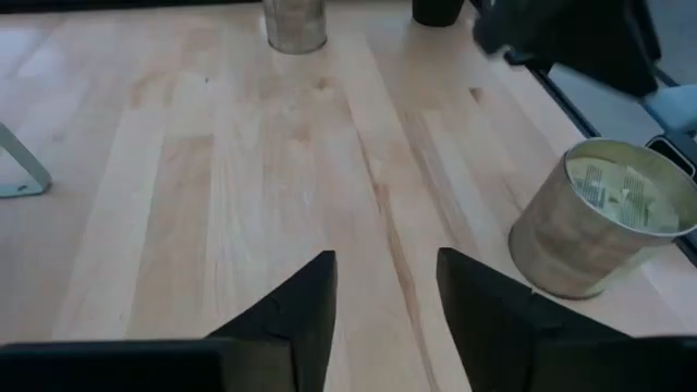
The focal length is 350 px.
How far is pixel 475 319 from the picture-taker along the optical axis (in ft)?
0.263

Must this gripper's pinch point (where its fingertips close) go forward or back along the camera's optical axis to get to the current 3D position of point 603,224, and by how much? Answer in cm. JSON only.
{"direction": "forward", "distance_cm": 8.4}

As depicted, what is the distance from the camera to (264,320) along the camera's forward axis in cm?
6.4

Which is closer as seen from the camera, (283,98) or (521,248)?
(521,248)

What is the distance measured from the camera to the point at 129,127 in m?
0.356

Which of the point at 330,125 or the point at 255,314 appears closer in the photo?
the point at 255,314

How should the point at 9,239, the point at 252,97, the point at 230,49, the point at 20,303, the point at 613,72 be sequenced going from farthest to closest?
1. the point at 230,49
2. the point at 252,97
3. the point at 9,239
4. the point at 20,303
5. the point at 613,72

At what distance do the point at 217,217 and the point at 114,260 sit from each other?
0.262ft

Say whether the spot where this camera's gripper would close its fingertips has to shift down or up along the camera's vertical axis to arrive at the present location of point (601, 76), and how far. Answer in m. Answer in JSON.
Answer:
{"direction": "up", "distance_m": 0.088}

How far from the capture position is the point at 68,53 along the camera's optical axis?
17.12 inches

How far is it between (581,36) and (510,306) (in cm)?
18.3

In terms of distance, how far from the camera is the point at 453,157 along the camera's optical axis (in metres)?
0.341

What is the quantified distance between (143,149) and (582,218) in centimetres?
36.5

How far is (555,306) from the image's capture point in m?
0.068

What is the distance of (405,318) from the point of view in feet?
0.801

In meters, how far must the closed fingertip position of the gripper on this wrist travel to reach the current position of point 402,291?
0.156

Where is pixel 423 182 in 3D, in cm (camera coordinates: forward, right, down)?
(32.0, 6.5, -1.6)

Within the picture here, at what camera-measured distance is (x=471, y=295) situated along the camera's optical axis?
82mm

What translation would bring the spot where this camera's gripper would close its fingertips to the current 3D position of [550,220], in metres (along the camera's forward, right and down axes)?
(0.115, 0.117, -0.006)

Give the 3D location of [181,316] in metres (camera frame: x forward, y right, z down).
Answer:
(0.241, -0.117, 0.080)

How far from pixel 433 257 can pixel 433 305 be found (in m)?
0.039

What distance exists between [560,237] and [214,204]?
0.261m

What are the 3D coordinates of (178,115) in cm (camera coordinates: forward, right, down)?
(36.8, -18.2, -8.8)

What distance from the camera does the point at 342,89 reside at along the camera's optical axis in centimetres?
40.4

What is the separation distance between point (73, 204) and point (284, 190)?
0.178 m

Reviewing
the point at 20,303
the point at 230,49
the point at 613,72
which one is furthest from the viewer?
the point at 230,49

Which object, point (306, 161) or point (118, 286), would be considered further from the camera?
point (306, 161)
